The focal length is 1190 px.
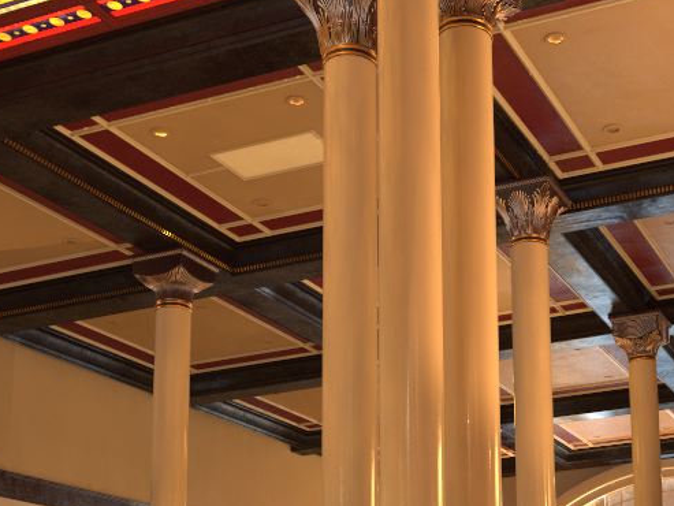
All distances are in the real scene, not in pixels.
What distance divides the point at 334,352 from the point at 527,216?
4.08 m

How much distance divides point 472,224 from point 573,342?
8587 millimetres

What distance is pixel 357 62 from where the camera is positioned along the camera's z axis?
27.3ft

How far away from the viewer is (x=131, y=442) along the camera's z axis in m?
17.9

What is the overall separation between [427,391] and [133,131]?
18.9 ft

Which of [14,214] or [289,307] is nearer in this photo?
[14,214]

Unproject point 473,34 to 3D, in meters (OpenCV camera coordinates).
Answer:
(0.86, -1.36, 7.95)

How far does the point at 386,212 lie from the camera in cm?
676

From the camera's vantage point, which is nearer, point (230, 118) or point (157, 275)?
point (230, 118)

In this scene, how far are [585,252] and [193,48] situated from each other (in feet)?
17.0

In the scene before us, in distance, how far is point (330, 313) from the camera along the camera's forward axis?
25.3 ft

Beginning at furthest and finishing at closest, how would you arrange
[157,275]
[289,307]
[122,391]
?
[122,391] > [289,307] > [157,275]

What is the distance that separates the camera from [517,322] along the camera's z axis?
10886 millimetres

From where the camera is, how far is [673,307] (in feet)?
48.9

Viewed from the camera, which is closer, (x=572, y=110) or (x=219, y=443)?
(x=572, y=110)

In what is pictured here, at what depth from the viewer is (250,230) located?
13273 mm

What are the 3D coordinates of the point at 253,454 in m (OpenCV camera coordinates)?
(-1.41, 3.40, 20.56)

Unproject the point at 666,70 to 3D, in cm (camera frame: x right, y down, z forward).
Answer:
(268, -151, 1000)

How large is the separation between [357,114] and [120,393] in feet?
35.0

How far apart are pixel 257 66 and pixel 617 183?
3893mm

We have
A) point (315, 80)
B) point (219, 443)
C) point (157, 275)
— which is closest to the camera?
point (315, 80)

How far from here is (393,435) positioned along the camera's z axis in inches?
247

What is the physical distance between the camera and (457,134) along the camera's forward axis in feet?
25.3
